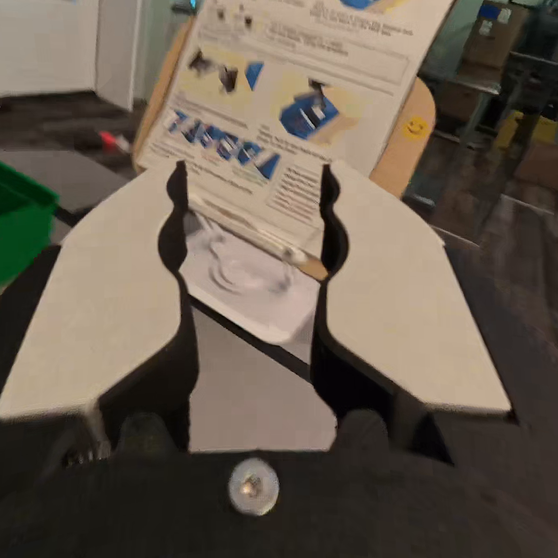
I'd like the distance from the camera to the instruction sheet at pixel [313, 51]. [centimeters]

roughly 43.9 centimeters

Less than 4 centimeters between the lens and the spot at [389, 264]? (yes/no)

no

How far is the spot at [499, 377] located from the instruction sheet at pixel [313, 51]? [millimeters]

roughly 455 millimeters

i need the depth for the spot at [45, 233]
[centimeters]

roughly 52.2 centimeters

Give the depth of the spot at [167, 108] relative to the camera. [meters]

roughly 0.517 meters

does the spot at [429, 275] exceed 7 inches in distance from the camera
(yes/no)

no

